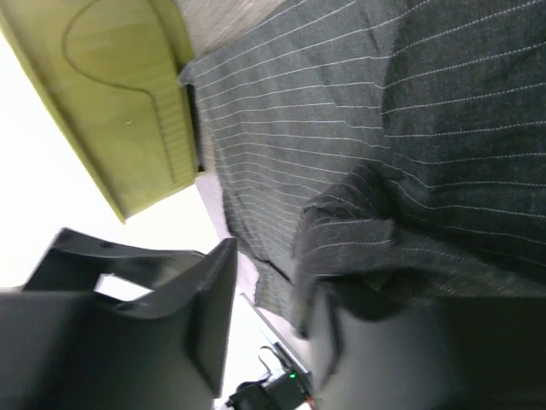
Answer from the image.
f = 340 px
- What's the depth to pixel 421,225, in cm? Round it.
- Around 17 centimeters.
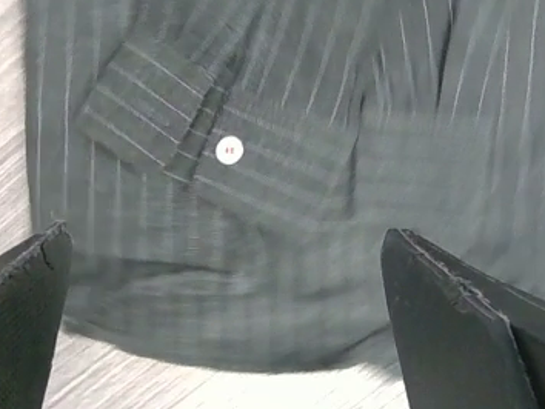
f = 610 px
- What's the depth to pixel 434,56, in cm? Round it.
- Around 27 centimeters.
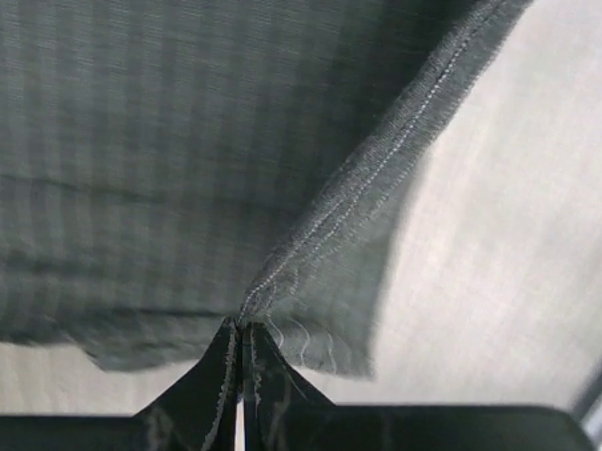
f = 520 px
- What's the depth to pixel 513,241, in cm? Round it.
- Around 23 centimeters.
